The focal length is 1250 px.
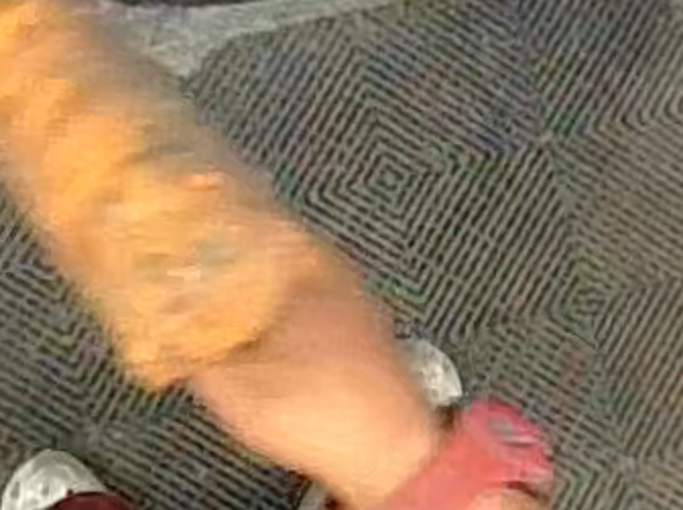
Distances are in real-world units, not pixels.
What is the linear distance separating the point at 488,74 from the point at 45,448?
0.676 meters

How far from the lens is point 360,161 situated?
151.3 centimetres

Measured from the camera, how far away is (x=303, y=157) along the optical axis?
150.5cm

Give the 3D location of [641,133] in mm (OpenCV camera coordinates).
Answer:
(369, -150, 1541)

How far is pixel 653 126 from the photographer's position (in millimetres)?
1545

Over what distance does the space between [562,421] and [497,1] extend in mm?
512

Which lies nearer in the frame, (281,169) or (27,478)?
(27,478)

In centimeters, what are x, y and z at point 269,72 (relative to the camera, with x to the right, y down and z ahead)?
(-8.5, -21.5, 146.8)

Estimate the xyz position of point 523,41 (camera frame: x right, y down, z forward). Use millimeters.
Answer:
(220, -259, 1515)

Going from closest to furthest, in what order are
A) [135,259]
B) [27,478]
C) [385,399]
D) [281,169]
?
1. [135,259]
2. [385,399]
3. [27,478]
4. [281,169]

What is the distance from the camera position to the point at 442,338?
4.985ft

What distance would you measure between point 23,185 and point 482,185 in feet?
3.678

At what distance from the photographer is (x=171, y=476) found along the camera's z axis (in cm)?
141.0

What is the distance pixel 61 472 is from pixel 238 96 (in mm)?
471

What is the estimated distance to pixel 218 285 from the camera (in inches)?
16.14

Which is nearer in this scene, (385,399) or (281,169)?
(385,399)

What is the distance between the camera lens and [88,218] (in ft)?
1.367

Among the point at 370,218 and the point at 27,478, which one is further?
the point at 370,218

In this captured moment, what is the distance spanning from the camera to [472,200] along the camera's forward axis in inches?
60.16

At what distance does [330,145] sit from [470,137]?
0.171 meters

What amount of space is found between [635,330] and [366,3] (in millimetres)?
513

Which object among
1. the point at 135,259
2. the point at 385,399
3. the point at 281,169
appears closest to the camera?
the point at 135,259

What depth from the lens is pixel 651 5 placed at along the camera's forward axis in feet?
5.032
